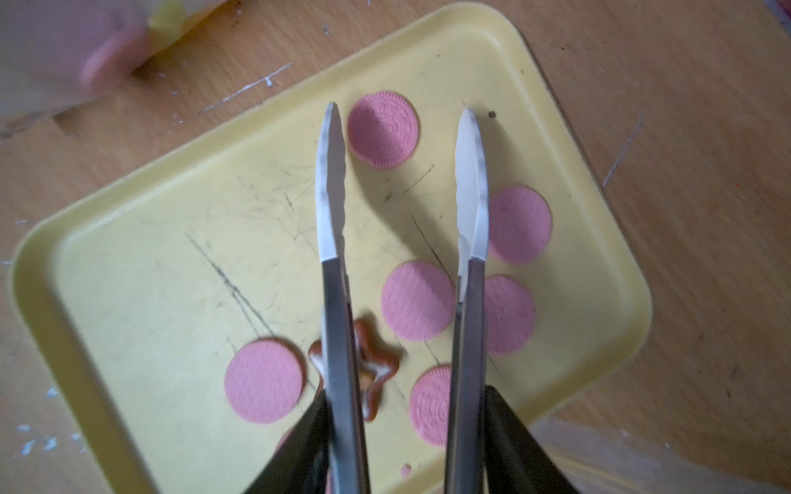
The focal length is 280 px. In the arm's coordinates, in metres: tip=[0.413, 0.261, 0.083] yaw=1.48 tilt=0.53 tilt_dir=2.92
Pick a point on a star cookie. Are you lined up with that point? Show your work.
Star cookie: pixel (375, 367)
Going straight down, the gripper lands at: (392, 344)
Error right in the picture: about -0.009 m
Error up in the picture: about -0.008 m
Picture right, in the arm's axes = (cos(yaw), sin(yaw)) = (cos(1.48), sin(1.48)) = (0.091, 0.996)
Picture up, in the arm's axes = (-sin(yaw), cos(yaw)) = (-0.996, 0.091)
Move = error right * picture right + error up * picture up = -0.009 * (0.091, 0.996) + (-0.008) * (-0.996, 0.091) = (0.007, -0.010) m
Goal = tip + move = (0.413, 0.261) + (0.007, -0.010) = (0.420, 0.251) m
Length of the move = sqrt(0.007^2 + (-0.010)^2) = 0.012 m
Lined up (within 0.02 m)? 0.012 < 0.02, so yes
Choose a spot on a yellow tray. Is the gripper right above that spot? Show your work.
Yellow tray: pixel (128, 256)
Going straight down, the gripper lands at: (392, 344)
Error right in the picture: about -0.151 m
Error up in the picture: about 0.047 m
Picture right, in the arm's axes = (cos(yaw), sin(yaw)) = (cos(1.48), sin(1.48)) = (0.091, 0.996)
Picture up, in the arm's axes = (-sin(yaw), cos(yaw)) = (-0.996, 0.091)
Move = error right * picture right + error up * picture up = -0.151 * (0.091, 0.996) + 0.047 * (-0.996, 0.091) = (-0.061, -0.146) m
Goal = tip + move = (0.413, 0.261) + (-0.061, -0.146) = (0.352, 0.115) m
Length of the move = sqrt((-0.061)^2 + (-0.146)^2) = 0.158 m
Lined up (within 0.02 m)? 0.158 >= 0.02, so no
